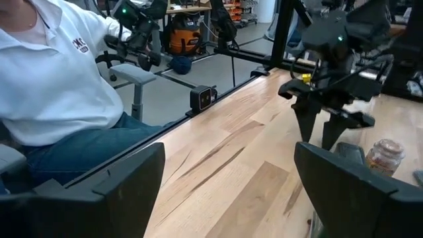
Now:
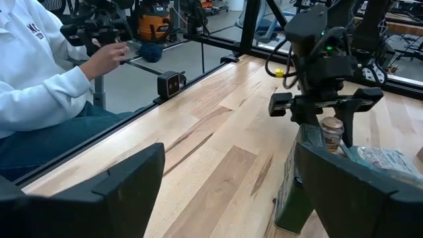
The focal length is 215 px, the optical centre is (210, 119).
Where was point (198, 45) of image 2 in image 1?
[228, 59]
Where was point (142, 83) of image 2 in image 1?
[172, 94]
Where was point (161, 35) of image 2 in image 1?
[191, 48]
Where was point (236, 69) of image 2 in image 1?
[267, 83]
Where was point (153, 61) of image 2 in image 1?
[182, 73]
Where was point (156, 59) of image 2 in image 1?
[186, 71]
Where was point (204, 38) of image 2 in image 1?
[234, 52]
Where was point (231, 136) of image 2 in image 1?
[263, 151]
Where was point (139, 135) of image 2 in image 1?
[172, 147]
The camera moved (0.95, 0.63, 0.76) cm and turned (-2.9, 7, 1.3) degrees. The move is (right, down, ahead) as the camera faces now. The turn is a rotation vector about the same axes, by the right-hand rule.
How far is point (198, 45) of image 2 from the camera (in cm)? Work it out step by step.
In image 1: (228, 59)
Lens distortion: small
With the camera's turn undone = (228, 59) rotated by (2.9, -7, -1.3) degrees = (200, 47)
Parallax in x = 200 - 198 = 2 px, too small to triangulate
Depth ≈ 365.4 cm
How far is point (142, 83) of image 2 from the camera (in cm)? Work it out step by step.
In image 1: (172, 94)
Lens distortion: small
With the camera's turn undone = (172, 94) rotated by (2.9, -7, -1.3) degrees = (143, 83)
Parallax in x = 143 - 142 = 1 px, too small to triangulate
Depth ≈ 242.6 cm
